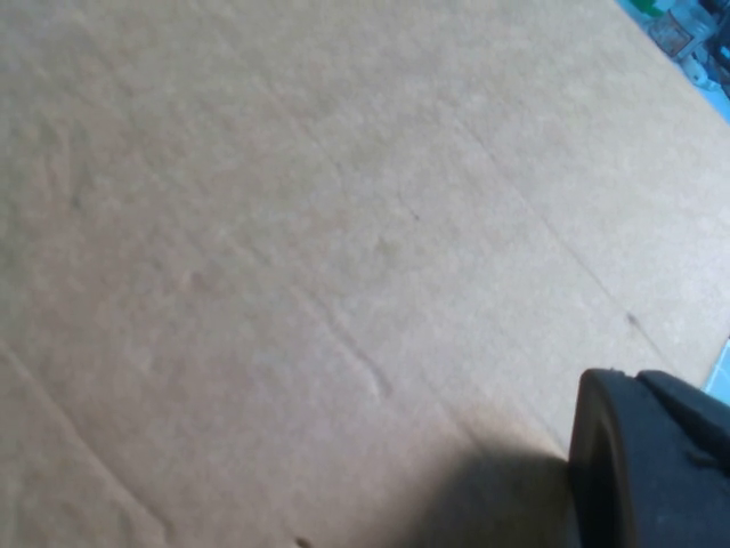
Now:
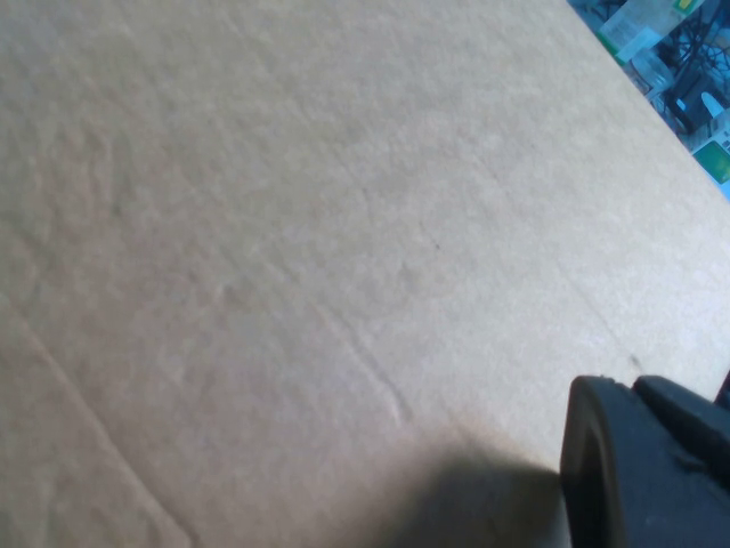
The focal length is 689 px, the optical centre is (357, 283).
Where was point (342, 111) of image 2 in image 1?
[313, 83]
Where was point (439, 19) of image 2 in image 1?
out of view
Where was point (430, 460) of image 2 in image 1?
[413, 434]
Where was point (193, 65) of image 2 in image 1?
[152, 48]
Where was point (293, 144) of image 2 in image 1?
[261, 121]
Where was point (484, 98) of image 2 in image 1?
[466, 58]
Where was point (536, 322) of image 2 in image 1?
[525, 286]
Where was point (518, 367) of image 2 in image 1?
[505, 333]
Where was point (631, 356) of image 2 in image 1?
[627, 314]
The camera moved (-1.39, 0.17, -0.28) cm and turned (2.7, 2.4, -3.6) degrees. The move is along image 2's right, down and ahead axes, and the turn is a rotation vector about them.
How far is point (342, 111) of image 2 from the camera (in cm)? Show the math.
In image 1: (313, 83)
Lens distortion: small
With the camera's turn undone = (313, 83) rotated by (-2.7, -2.4, 3.6) degrees = (296, 114)
Disparity in x = 296 - 342 = -46 px
Pixels from centre = 296 - 357 = -61 px
Depth = (focal length * move right - pixels from centre * move ahead) / disparity = (689 * (-1.39) - (-61) * (-0.28)) / (-46) = (-957.71 - 17.08) / (-46) = -974.79 / (-46) = 21.2 cm
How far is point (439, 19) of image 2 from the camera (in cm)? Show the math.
In image 1: out of view, so can't triangulate
Depth ≈ 26.6 cm
